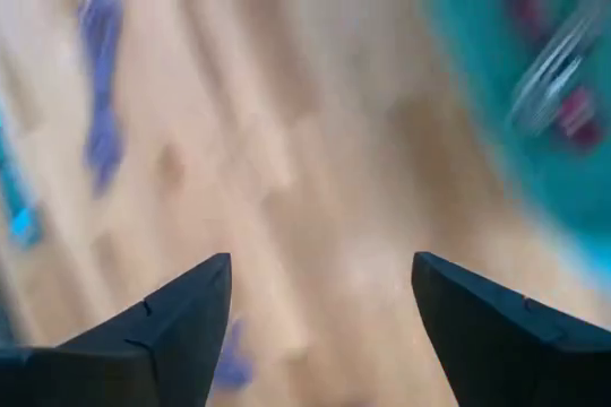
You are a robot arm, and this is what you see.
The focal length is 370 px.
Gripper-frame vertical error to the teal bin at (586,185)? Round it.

down by 1 inch

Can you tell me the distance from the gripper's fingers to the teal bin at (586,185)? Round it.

10 inches

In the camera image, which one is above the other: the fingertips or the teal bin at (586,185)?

the teal bin at (586,185)

